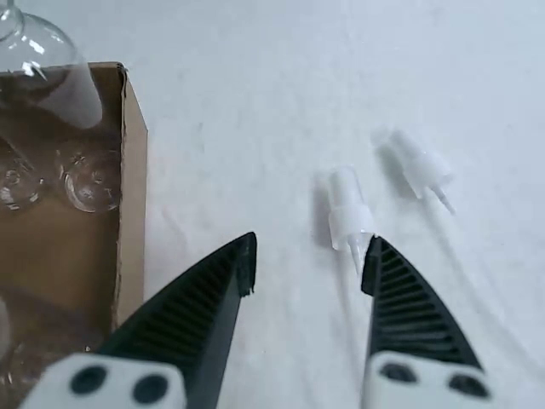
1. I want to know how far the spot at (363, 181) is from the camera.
The depth is 22.2 centimetres.
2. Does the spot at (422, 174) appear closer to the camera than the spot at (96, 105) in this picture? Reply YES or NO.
NO
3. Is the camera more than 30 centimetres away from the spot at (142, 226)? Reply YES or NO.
NO
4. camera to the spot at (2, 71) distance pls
I'd say 12.3 centimetres.
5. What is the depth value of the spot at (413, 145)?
The camera is 21.6 centimetres from the spot at (413, 145).
